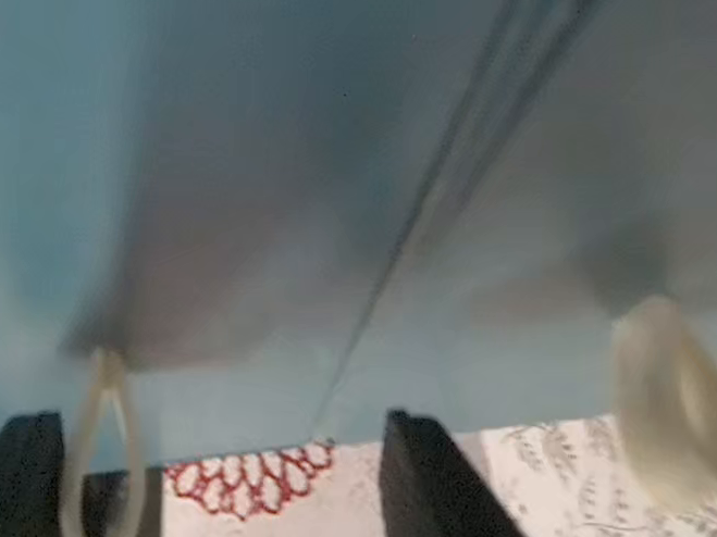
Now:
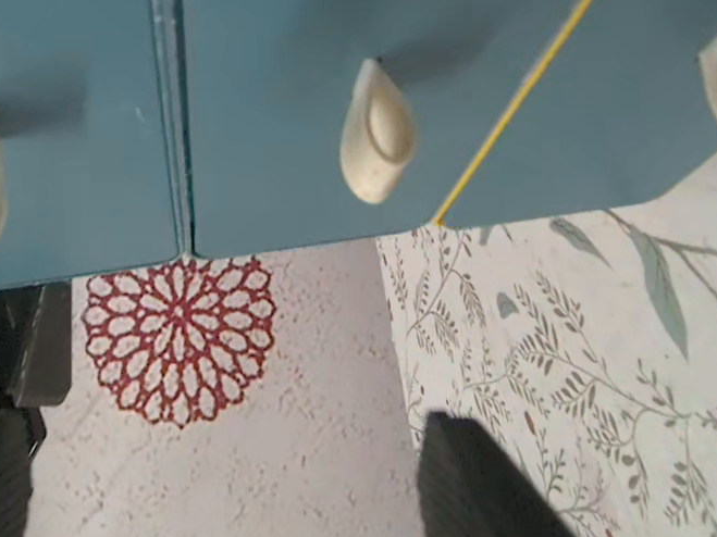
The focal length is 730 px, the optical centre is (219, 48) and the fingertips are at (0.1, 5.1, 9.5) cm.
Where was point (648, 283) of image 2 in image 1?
out of view
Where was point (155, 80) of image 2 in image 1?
[353, 319]
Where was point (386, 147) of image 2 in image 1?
[701, 432]
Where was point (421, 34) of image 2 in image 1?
[711, 269]
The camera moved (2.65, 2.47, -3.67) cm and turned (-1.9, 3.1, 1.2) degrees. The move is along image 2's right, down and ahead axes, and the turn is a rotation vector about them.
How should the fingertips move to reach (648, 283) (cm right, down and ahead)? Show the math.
In image 1: out of view, so can't triangulate
Depth ≈ 24.5 cm
Right of the camera ≈ 14.4 cm
Down from the camera ≈ 7.4 cm
Offset = (right, down, depth) - fingertips = (14.4, 7.4, 24.5) - (0.1, 5.1, 9.5) = (14.3, 2.3, 15.0) cm
Would the fingertips close on that exact spot? no
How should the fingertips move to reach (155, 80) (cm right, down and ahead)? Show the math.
In image 1: (353, 319)
Lens distortion: small
With the camera's turn undone = (353, 319) rotated by (1.9, -3.1, -1.2) degrees = (316, 287)
Disparity in y = 287 - 80 = 207 px
Pixels from centre = 287 - 48 = 239 px
Depth = (focal length × move down - pixels from centre × move ahead) / disparity = (730 × 2.47 - 239 × (-3.67)) / 207 = (1803.1 - (-877.13)) / 207 = 2680.23 / 207 = 12.9 cm
Right of the camera = (x - centre x) × depth / focal length = (155 - 219) × 12.9 / 730 = -1.1 cm
Down from the camera = (y - centre y) × depth / focal length = (80 - 48) × 12.9 / 730 = 0.6 cm
Offset = (right, down, depth) - fingertips = (-1.1, 0.6, 12.9) - (0.1, 5.1, 9.5) = (-1.2, -4.5, 3.4) cm
Would the fingertips close on that exact spot? no
